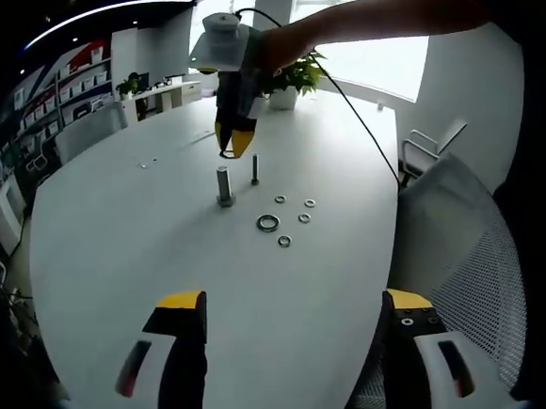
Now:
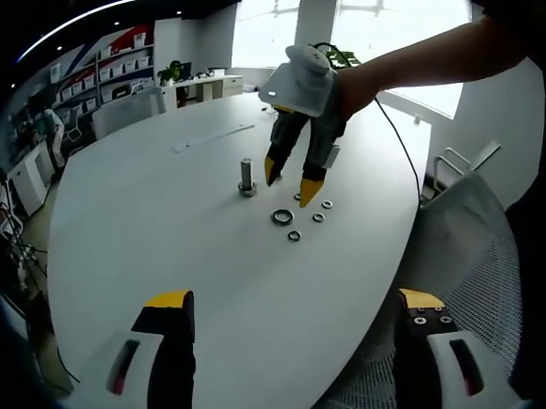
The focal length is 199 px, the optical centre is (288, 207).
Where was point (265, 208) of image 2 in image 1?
[249, 216]
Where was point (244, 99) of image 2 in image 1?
[204, 104]
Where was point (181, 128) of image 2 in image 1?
[145, 141]
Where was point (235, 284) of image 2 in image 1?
[235, 303]
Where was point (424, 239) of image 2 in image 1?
[409, 224]
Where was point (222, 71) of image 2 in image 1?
[180, 79]
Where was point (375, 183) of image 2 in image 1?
[352, 176]
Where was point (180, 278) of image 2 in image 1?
hidden
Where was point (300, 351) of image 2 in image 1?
[318, 357]
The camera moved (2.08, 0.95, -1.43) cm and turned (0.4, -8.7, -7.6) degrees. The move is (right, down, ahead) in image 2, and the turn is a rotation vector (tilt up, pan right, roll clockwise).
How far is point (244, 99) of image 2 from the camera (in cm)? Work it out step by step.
Same point in image 1: (204, 104)
Lens distortion: too large to triangulate
Depth by eye ≈ 107.5 cm
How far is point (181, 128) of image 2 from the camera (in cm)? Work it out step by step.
Same point in image 1: (145, 141)
Lens distortion: too large to triangulate
Depth by eye ≈ 62.6 cm
